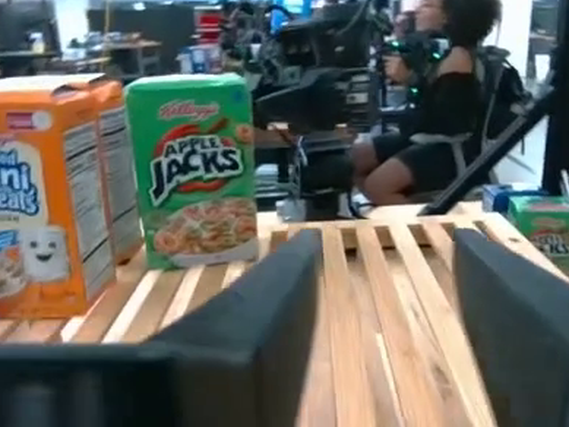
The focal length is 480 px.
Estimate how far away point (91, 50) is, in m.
4.146
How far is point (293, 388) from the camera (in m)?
0.077
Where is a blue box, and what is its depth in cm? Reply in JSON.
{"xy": [498, 193], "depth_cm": 60.0}
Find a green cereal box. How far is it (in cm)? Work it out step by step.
Position in the image: (189, 111)
Opposite edges: (186, 75), (203, 261)
Apparent size = sqrt((203 - 186)^2 + (261 - 75)^2) = 187 px
Actual size: about 12.3 cm
Distance = focal length * actual size / apparent size = 480 * 12.3 / 187 = 31.6 cm
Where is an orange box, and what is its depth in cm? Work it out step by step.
Position in the image: (6, 142)
Opposite edges: (0, 91), (25, 318)
Apparent size = sqrt((25 - 0)^2 + (318 - 91)^2) = 228 px
Actual size: about 12.4 cm
Distance = focal length * actual size / apparent size = 480 * 12.4 / 228 = 26.1 cm
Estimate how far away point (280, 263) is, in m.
0.083
